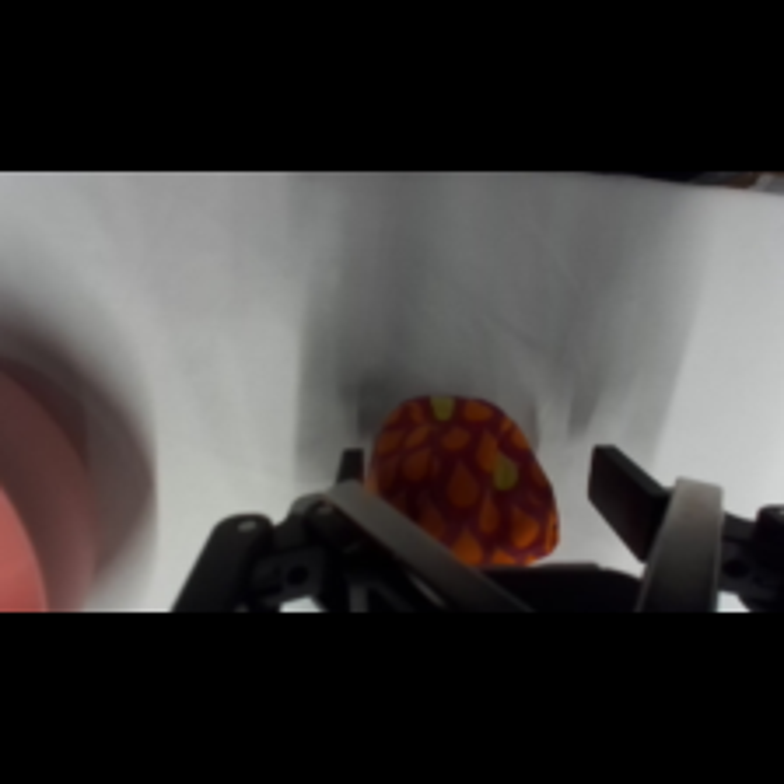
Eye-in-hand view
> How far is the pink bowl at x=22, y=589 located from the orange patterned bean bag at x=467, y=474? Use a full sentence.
A string stretched from the pink bowl at x=22, y=589 to the orange patterned bean bag at x=467, y=474 would measure 19.4 cm.
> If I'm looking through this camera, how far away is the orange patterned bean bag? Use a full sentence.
By my estimate, the orange patterned bean bag is 13.4 cm from the camera.
